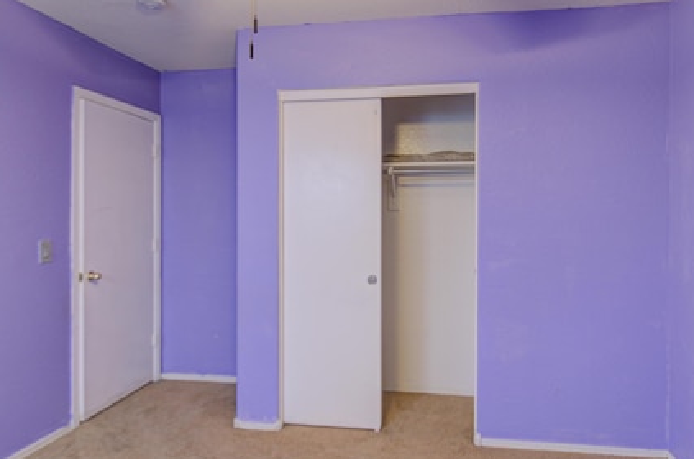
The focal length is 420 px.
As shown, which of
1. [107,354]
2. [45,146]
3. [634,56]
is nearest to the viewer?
[634,56]

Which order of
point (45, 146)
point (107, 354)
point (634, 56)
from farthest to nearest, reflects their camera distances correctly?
point (107, 354), point (45, 146), point (634, 56)

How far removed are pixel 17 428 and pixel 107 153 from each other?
1653 mm

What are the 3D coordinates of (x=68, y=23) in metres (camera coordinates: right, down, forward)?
(-1.67, -1.25, 2.60)

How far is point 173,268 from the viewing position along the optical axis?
3550 mm

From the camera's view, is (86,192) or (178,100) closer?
(86,192)

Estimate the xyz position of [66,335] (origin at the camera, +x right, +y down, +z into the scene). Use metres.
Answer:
(-1.68, 0.62, 2.76)

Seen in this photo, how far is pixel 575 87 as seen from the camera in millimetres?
2224

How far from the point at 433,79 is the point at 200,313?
253 cm

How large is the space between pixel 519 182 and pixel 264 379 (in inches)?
75.8

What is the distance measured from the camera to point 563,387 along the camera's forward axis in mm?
2345

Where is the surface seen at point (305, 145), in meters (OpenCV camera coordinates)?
(-0.24, -0.53, 2.60)

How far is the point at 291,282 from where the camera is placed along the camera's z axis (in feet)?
8.80

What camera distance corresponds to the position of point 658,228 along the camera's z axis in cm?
218

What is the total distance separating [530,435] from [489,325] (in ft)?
2.10

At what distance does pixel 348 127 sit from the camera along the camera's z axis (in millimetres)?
2547

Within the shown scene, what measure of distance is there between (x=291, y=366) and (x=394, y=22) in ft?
7.16

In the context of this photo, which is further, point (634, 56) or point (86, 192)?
point (86, 192)

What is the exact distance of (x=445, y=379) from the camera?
10.3 feet

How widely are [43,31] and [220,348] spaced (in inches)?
95.2

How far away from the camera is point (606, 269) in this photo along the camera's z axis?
7.39ft

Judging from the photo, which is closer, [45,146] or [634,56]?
[634,56]

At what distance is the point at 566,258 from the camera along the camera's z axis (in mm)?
2295
